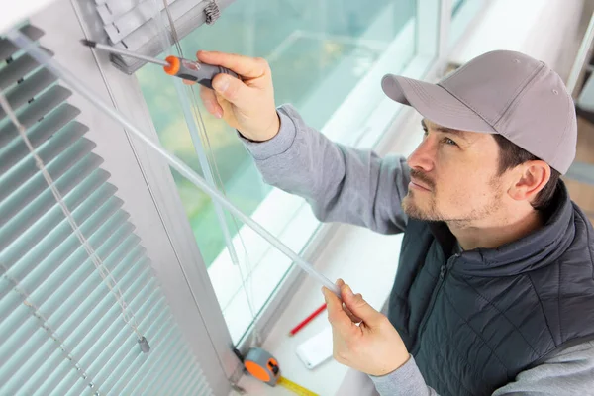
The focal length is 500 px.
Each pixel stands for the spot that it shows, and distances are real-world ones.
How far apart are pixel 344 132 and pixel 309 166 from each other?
62cm

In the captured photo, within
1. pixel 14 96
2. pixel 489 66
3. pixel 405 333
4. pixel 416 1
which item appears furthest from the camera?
pixel 416 1

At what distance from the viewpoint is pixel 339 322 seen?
739 mm

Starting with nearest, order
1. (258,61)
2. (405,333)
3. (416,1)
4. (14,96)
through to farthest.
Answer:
(14,96), (258,61), (405,333), (416,1)

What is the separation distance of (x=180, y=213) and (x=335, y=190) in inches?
14.9

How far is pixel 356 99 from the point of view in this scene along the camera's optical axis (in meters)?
1.56

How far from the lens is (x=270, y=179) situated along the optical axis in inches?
34.1

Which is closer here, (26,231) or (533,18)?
(26,231)

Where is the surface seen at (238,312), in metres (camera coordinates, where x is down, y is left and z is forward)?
(0.25, 0.13, 1.07)

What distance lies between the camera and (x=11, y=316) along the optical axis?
49cm

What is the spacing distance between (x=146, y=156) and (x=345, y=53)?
1.21 meters

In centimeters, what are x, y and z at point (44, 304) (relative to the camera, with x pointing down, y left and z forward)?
(11, 27, 53)

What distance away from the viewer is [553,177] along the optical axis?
2.82ft

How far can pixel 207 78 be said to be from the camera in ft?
1.88

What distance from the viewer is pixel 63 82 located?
0.48m

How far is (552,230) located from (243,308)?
63 cm

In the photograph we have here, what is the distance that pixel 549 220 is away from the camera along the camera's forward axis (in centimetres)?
85

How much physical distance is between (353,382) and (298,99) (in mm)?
803

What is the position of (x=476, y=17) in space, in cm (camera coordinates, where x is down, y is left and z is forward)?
(-69, -69, 191)

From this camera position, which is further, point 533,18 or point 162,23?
point 533,18

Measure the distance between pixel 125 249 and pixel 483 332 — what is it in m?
0.61

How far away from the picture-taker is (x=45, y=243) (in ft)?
1.68

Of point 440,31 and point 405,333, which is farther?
point 440,31
